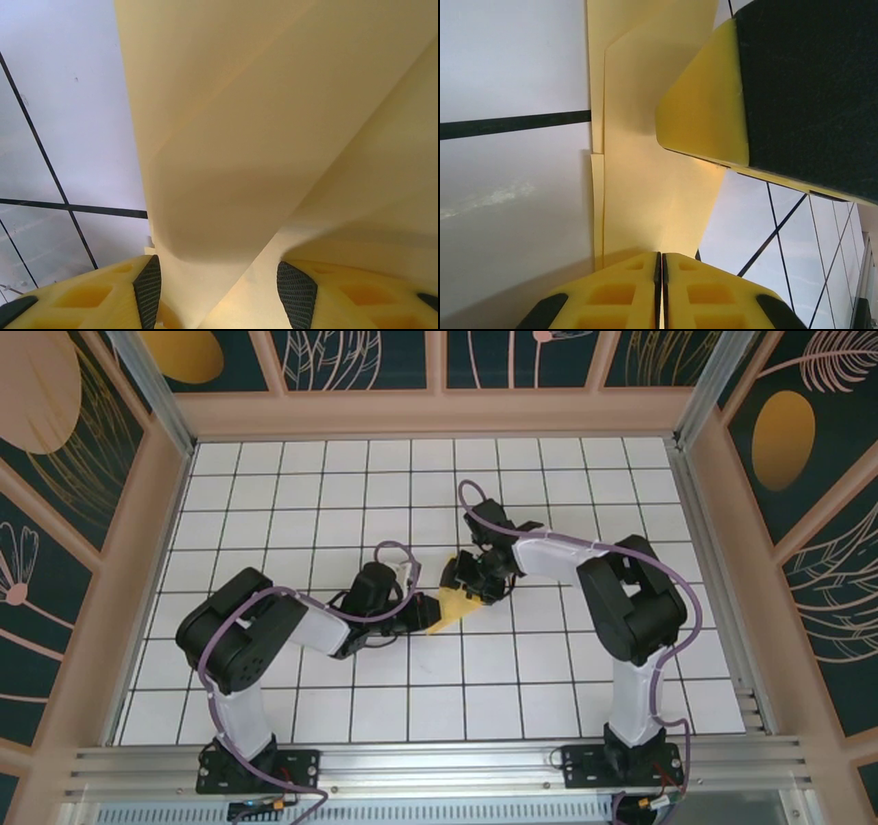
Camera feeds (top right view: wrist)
What's the approach-axis offset to the paper near [651, 178] from the fingertips?
[A] 1.6 cm [B] 10.2 cm [C] 3.0 cm [D] 5.5 cm
C
For alignment with the paper near [651, 178], what lateral step should the arm take?
Left: 0.4 cm.
Which one, up or down in the camera frame, makes the tool point straight at the paper near [651, 178]?
[A] down [B] up
B
